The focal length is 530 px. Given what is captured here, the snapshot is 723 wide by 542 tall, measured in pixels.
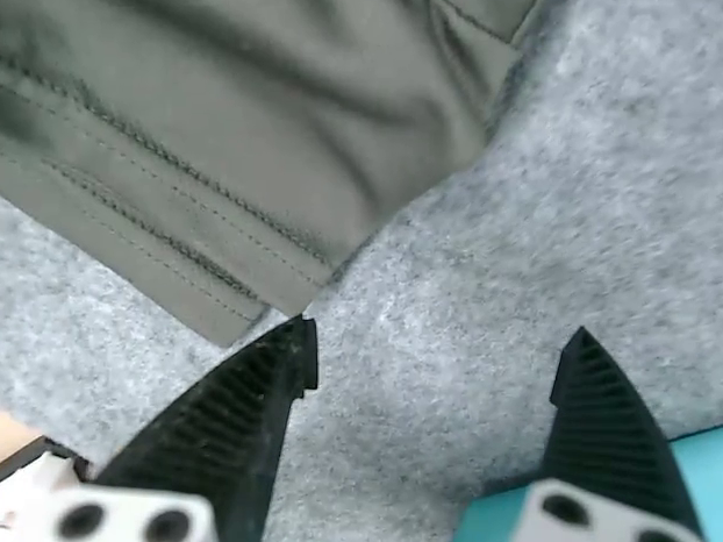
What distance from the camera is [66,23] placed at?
12.0cm

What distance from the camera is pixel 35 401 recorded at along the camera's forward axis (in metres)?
0.17

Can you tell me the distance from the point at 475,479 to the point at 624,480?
0.11 metres

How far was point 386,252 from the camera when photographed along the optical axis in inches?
5.80

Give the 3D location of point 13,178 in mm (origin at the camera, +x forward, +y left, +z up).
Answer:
(138, 92, 25)

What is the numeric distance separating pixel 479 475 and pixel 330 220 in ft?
0.35

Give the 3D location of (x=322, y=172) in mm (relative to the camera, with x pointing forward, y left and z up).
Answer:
(136, 10, 25)

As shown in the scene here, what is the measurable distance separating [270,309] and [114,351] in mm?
50

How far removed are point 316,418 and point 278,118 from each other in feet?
0.32

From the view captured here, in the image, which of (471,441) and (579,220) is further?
(471,441)

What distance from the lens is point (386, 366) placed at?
165mm

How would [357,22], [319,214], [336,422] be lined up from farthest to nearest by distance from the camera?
[336,422], [319,214], [357,22]

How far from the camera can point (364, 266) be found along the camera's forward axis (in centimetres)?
14.9

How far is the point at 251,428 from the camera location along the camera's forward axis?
0.309 feet

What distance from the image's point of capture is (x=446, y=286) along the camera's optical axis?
15.2 centimetres

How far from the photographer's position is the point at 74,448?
6.82 inches

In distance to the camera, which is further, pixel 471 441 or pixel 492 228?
pixel 471 441

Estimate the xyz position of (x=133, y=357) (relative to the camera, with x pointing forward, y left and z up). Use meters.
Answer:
(0.160, 0.069, -0.026)

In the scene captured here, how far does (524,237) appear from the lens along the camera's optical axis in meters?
0.14

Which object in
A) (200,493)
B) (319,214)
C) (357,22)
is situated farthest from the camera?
(319,214)

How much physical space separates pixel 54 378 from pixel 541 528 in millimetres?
150

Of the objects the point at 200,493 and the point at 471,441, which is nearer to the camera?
the point at 200,493

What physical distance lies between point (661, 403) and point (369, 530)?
11.1 cm
